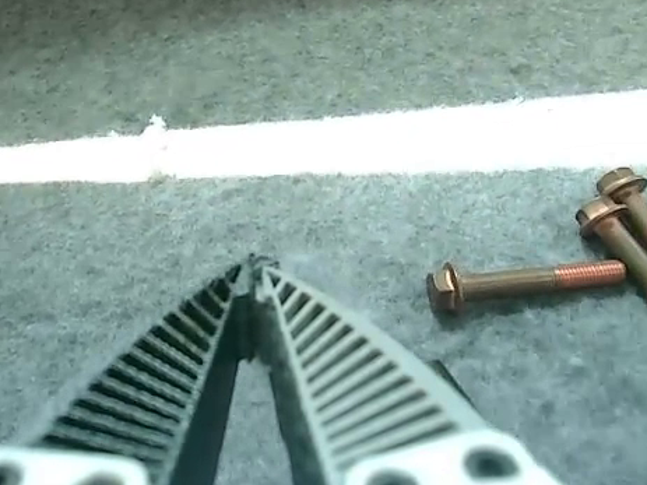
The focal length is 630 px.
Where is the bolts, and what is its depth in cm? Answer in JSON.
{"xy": [521, 281], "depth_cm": 23.9}
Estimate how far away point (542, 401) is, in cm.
21.9
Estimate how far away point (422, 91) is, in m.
0.32
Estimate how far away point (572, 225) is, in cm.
26.2
